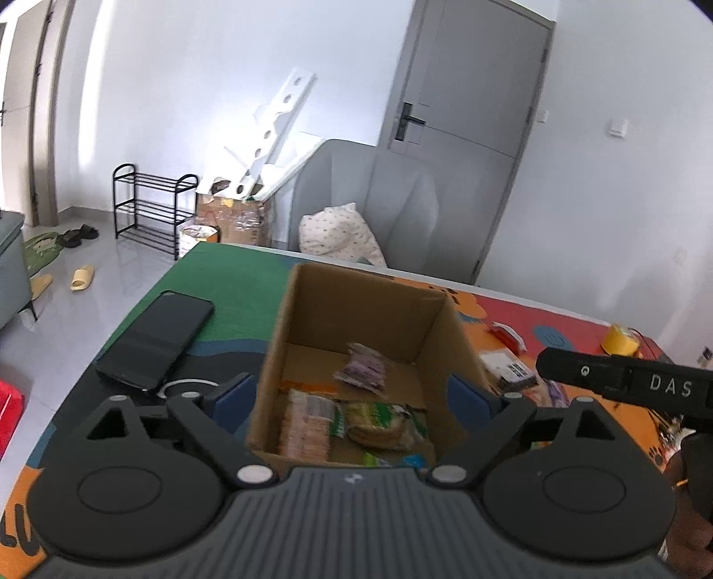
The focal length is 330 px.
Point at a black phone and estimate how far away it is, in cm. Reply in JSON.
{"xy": [139, 360], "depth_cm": 26.4}
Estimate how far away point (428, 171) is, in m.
1.013
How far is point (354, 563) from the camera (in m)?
0.038
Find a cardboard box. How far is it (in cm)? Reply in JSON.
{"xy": [333, 306], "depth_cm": 32.4}
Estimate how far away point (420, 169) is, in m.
1.018
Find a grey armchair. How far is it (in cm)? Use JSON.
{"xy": [392, 189], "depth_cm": 104.1}
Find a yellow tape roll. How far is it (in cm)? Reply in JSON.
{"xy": [620, 340], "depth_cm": 48.2}
